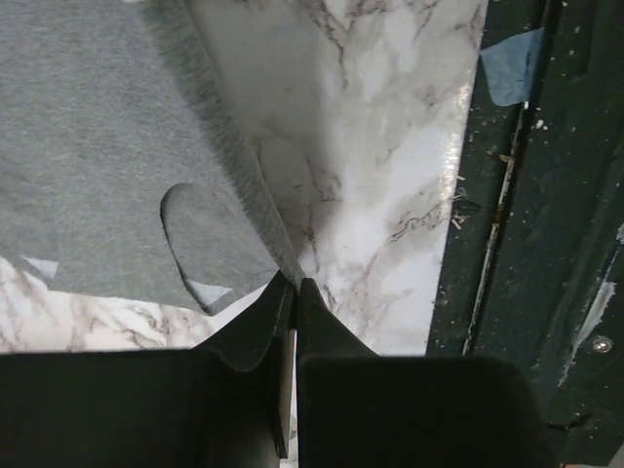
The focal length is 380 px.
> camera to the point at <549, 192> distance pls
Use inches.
Measured from the camera, the point at <549, 192> is 8.0 inches away.
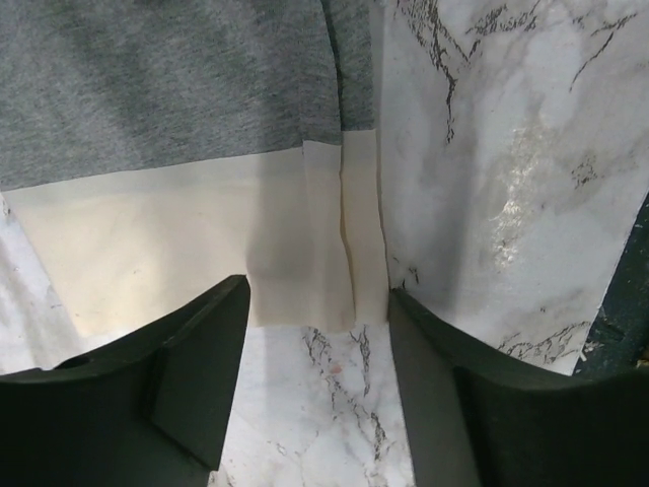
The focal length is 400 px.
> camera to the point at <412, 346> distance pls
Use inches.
Measured from the camera, the point at <412, 346> is 4.4 inches away.
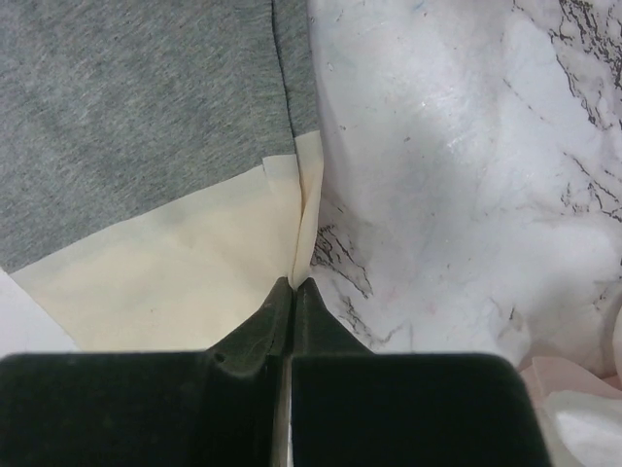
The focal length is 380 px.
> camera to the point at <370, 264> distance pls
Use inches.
Measured from the camera, the point at <370, 264> is 6.5 inches away.
